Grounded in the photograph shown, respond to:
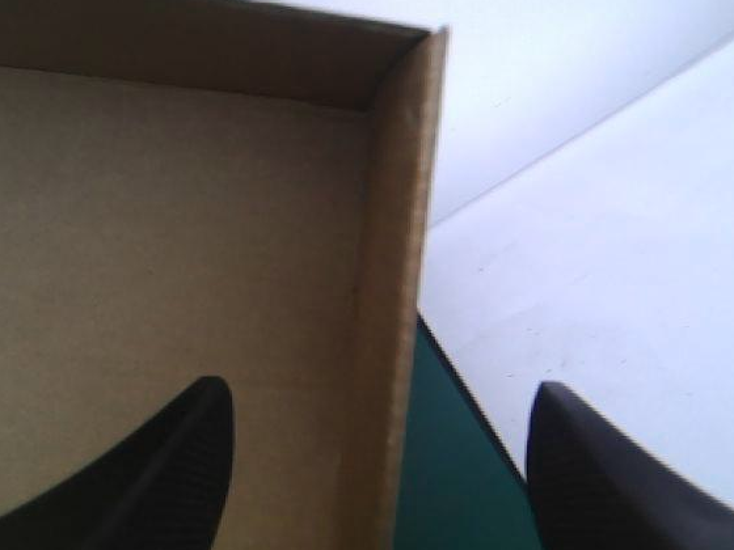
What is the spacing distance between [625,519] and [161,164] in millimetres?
172

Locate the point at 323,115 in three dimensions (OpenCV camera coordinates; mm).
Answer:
(-14, -52, 211)

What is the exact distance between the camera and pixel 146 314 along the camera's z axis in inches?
8.31

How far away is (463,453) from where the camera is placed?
22.7 cm

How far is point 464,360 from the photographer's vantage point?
0.741ft

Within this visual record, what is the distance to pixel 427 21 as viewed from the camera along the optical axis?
8.54 inches

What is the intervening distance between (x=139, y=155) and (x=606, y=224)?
15.8 centimetres

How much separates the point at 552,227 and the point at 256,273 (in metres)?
0.103

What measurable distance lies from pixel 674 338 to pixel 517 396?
5.9 cm

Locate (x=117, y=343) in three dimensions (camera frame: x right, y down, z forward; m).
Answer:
(-0.080, 0.022, 0.211)

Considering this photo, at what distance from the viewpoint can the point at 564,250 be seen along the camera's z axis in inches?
8.86

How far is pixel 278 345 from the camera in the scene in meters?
0.216

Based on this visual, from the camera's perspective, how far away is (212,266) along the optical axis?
21.1 centimetres

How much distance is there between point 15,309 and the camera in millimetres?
208

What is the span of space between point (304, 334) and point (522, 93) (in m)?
0.111

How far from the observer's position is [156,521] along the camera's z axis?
0.086 meters

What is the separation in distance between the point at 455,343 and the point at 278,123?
9.5 cm

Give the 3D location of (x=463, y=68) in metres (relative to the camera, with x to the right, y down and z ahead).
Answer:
(0.033, -0.070, 0.219)
